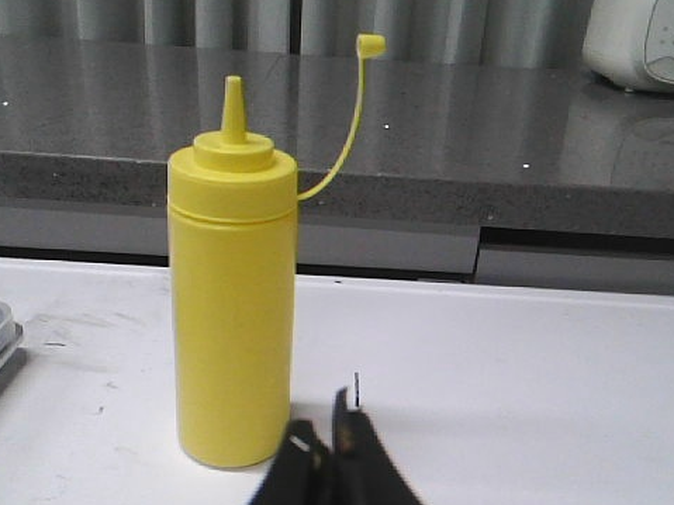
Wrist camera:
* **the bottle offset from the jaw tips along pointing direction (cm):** 20
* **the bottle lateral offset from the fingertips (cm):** 4 to the left
